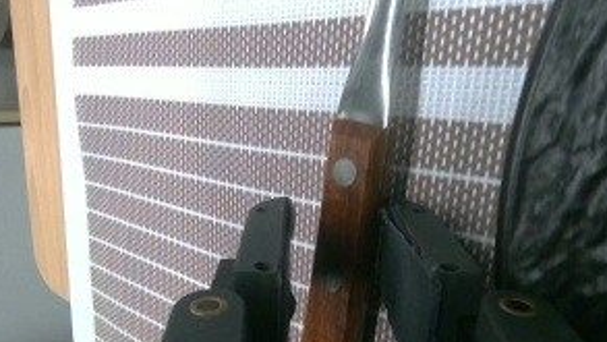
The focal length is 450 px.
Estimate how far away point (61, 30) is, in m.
0.190
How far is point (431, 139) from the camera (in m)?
0.101
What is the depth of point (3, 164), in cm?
109.5
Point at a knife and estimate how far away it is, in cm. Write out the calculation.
Position in the image: (344, 258)
Edge pixels: (322, 206), (375, 213)
Span in pixels = sqrt((375 - 322)**2 + (213 - 206)**2) = 53 px
Real span ~ 1.1 cm
Distance from the camera = focal length * real span / span in pixels = 450 * 1.1 / 53 = 9.3 cm
